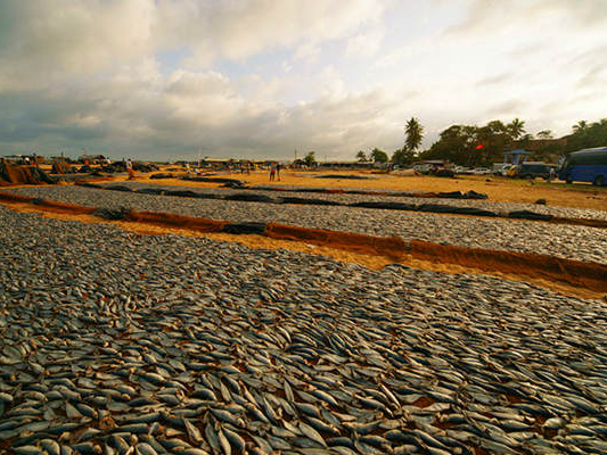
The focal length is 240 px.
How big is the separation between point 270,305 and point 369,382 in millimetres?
1987

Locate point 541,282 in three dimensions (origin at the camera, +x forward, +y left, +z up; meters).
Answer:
(5.55, -5.28, -1.24)

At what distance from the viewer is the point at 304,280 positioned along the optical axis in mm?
5113

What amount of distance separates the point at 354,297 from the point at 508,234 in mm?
7867

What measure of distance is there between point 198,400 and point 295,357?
1.13 metres

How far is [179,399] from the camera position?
238 centimetres

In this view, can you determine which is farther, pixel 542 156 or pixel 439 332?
pixel 542 156

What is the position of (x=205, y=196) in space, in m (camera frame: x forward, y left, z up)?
(17.52, 7.11, 2.24)

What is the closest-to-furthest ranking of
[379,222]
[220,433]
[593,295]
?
[220,433], [593,295], [379,222]

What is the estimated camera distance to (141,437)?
2029 mm

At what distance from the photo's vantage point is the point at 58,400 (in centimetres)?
232

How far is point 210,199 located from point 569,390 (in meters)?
17.4

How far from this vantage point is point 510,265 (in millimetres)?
6278

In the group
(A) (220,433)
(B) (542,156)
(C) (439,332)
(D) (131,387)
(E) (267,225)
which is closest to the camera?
(A) (220,433)

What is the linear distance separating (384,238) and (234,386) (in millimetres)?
6179

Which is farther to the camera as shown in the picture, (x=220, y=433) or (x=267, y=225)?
(x=267, y=225)

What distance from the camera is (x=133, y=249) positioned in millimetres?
6695

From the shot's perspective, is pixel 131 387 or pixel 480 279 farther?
pixel 480 279

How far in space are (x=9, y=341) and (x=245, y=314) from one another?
3.04 meters

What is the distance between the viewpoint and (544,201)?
1623 cm

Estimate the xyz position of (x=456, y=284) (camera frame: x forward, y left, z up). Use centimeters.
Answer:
(508, -312, -119)

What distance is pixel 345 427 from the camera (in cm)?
222

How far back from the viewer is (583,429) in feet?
7.39
